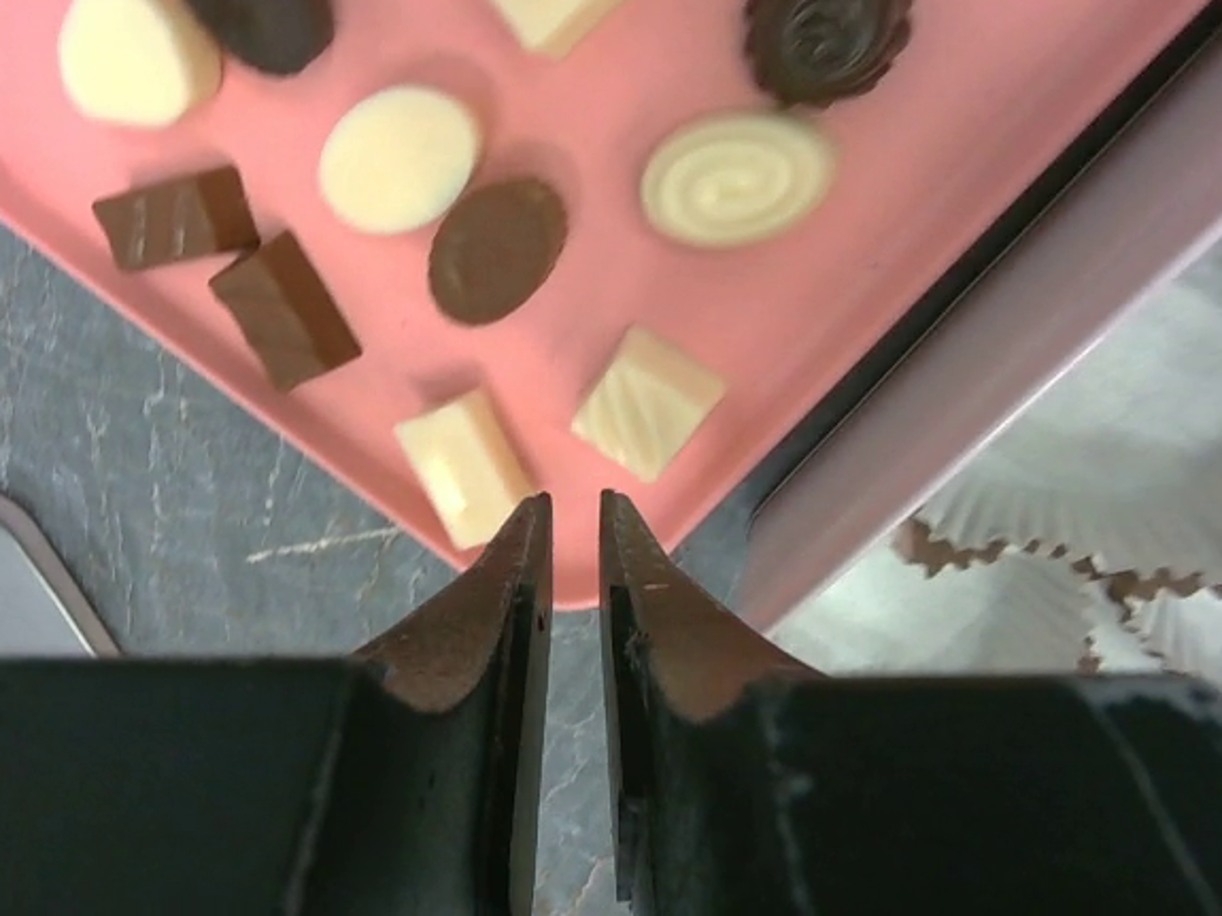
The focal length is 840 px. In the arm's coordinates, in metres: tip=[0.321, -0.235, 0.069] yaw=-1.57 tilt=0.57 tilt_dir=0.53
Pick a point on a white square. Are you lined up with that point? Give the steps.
White square: pixel (651, 404)
Spot straight below the gripper: (630, 430)
Error right in the image ≈ 0.004 m
Error up in the image ≈ 0.007 m
Image right, in the arm's axes = (cos(yaw), sin(yaw)) = (cos(-1.57), sin(-1.57)) = (0.001, -1.000)
Image up, in the arm's axes = (-sin(yaw), cos(yaw)) = (1.000, 0.001)
Move = error right × image right + error up × image up = 0.004 × (0.001, -1.000) + 0.007 × (1.000, 0.001) = (0.007, -0.004) m
Target = tip + move = (0.321, -0.235) + (0.007, -0.004) = (0.328, -0.239) m
Length of the move = √(0.007² + (-0.004)²) = 0.008 m
Lined up (within 0.02 m)? 0.008 < 0.02, so yes
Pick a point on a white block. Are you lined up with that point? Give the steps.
White block: pixel (462, 466)
Spot straight below the gripper: (630, 430)
Error right in the image ≈ -0.042 m
Error up in the image ≈ -0.014 m
Image right, in the arm's axes = (cos(yaw), sin(yaw)) = (cos(-1.57), sin(-1.57)) = (0.001, -1.000)
Image up, in the arm's axes = (-sin(yaw), cos(yaw)) = (1.000, 0.001)
Move = error right × image right + error up × image up = -0.042 × (0.001, -1.000) + (-0.014) × (1.000, 0.001) = (-0.014, 0.042) m
Target = tip + move = (0.321, -0.235) + (-0.014, 0.042) = (0.307, -0.193) m
Length of the move = √((-0.014)² + 0.042²) = 0.044 m
Lined up (within 0.02 m)? 0.044 ≥ 0.02, so no
